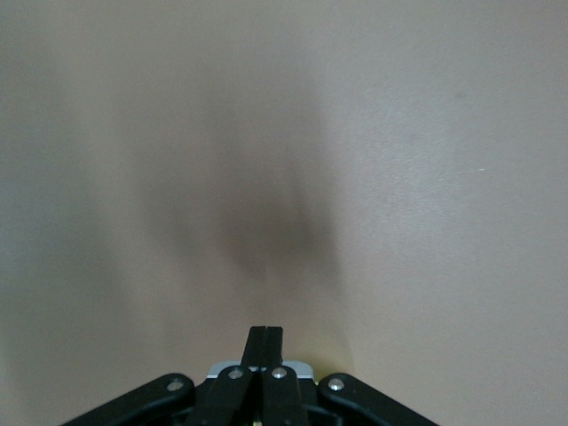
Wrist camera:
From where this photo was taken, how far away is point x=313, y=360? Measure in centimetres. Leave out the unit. 19.1
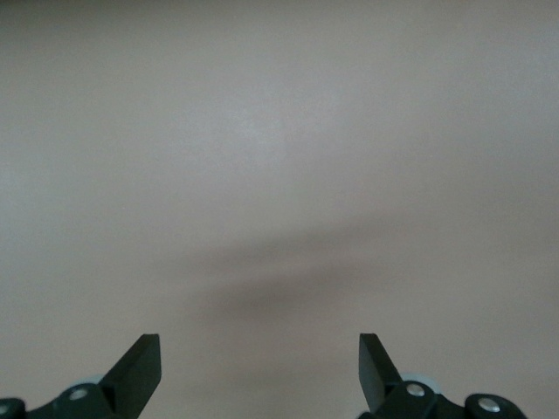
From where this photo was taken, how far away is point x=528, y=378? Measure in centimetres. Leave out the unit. 55.8
